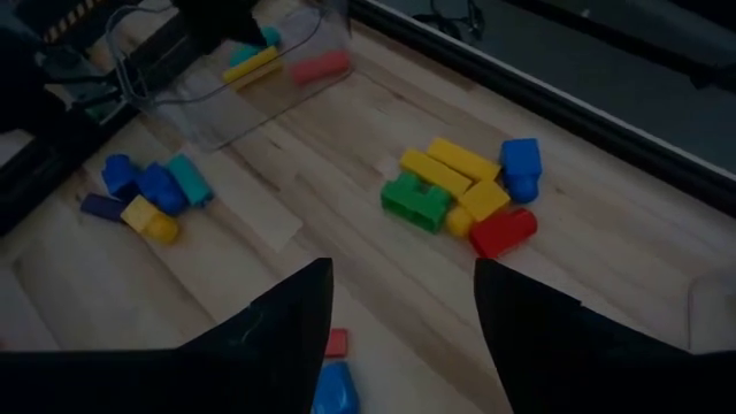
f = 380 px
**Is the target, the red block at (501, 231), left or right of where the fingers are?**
right

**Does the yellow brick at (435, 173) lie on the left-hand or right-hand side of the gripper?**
right

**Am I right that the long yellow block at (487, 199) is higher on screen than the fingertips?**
yes

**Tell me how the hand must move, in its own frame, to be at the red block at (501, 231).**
right 106 mm, then down 81 mm, then forward 213 mm

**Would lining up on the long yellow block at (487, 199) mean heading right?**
yes

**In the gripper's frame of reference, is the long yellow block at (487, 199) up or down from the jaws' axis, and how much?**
down 58 mm

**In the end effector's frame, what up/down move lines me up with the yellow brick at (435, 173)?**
down 44 mm

